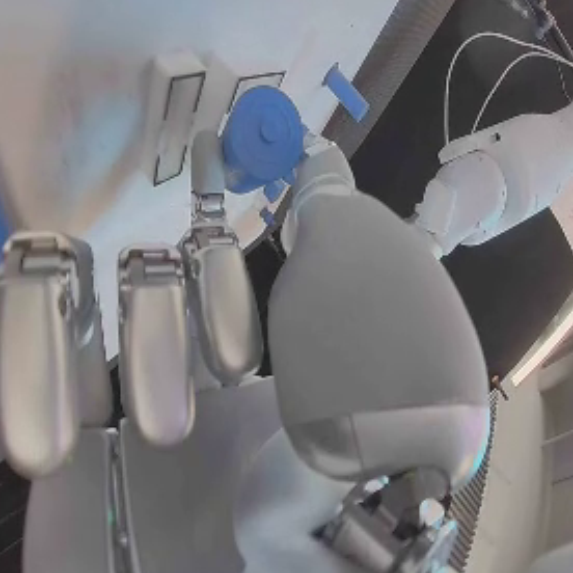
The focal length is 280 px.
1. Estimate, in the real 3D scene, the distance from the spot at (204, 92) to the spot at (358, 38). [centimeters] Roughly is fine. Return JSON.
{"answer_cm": 19}
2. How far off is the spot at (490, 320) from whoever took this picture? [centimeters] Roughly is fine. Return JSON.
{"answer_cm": 96}
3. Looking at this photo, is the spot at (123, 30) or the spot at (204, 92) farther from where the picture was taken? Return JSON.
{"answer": "spot at (204, 92)"}
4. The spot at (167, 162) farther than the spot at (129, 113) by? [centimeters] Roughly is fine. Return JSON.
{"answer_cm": 3}
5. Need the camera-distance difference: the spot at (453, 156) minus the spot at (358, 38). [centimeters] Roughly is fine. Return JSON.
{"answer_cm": 10}
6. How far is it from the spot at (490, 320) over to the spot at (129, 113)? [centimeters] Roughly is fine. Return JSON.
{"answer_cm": 125}
